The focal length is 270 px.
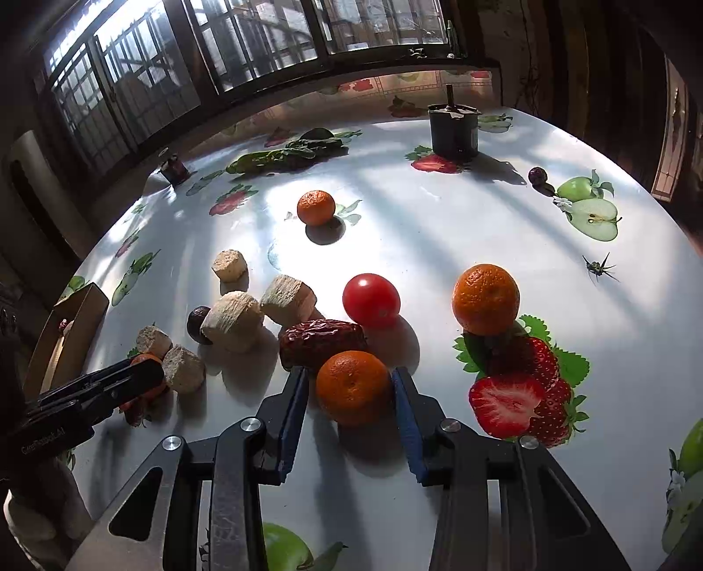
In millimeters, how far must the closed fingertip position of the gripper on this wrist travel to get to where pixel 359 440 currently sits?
32

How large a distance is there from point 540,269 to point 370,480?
0.529 ft

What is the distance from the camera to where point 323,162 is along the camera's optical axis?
0.32m

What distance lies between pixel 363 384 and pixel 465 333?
0.07 metres

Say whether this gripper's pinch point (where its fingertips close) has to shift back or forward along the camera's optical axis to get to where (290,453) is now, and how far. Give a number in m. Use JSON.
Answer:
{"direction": "back", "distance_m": 0.052}

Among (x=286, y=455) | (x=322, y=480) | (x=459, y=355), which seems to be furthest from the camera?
(x=459, y=355)

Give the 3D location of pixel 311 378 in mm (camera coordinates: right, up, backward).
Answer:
(-18, -38, -132)

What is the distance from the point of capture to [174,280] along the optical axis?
232mm

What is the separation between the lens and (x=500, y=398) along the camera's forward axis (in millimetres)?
107

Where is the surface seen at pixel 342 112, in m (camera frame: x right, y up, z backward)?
(-0.010, 0.388, -0.450)

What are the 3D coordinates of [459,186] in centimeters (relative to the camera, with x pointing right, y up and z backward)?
(10.5, 11.0, -22.2)

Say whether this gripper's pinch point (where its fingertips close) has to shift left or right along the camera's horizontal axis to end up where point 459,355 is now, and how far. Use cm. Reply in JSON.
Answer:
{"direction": "right", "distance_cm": 5.6}

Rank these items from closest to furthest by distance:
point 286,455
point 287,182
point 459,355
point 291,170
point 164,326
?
point 286,455 → point 459,355 → point 164,326 → point 287,182 → point 291,170

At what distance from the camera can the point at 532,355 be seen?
11.4cm

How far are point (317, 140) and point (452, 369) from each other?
0.35 m

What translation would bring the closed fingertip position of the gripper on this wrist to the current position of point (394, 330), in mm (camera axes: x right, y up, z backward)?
(24, 21, -16)

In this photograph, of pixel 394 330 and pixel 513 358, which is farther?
pixel 394 330

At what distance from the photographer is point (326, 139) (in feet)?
1.09

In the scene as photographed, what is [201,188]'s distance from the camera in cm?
40.7

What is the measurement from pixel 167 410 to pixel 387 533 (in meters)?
0.15

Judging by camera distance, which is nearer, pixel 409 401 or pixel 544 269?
pixel 409 401

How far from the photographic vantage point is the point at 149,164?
3.519 feet

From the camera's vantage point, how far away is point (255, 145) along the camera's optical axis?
0.49 m

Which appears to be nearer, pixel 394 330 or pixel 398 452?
pixel 398 452

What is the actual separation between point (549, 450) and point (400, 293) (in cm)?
12.2

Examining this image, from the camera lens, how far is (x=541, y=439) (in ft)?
0.29

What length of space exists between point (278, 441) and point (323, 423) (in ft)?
0.17
